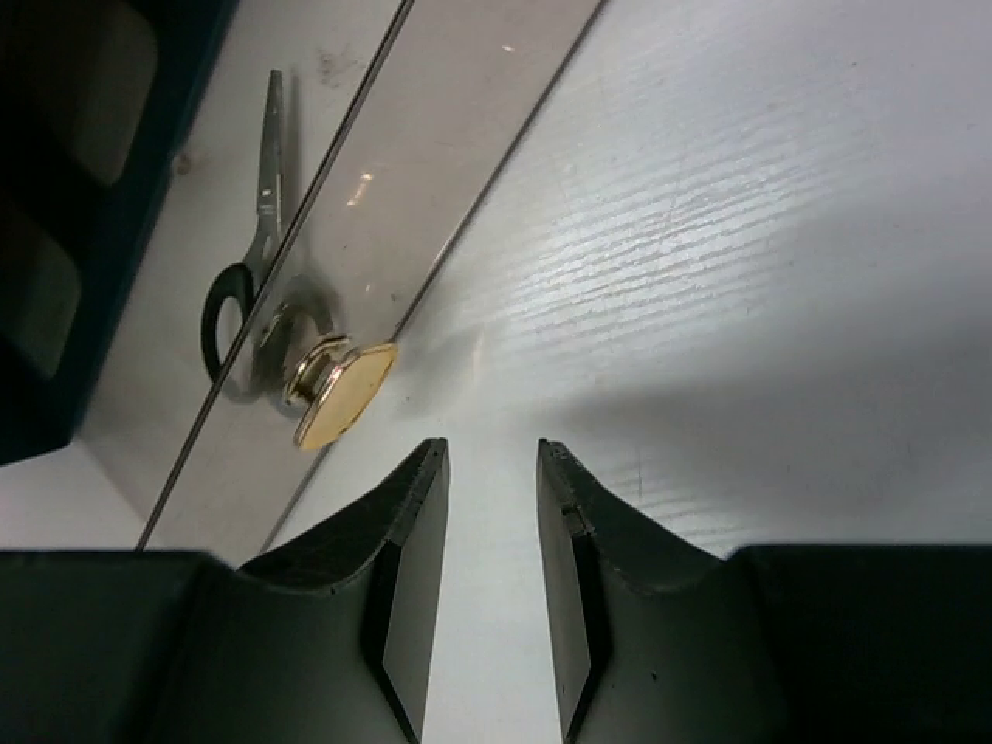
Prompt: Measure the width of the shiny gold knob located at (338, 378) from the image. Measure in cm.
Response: 2.3 cm

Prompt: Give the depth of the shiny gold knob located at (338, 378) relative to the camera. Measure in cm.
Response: 16.0 cm

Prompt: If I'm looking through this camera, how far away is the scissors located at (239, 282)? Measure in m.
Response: 0.227 m

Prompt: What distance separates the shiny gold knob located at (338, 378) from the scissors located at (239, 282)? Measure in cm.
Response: 9.3 cm

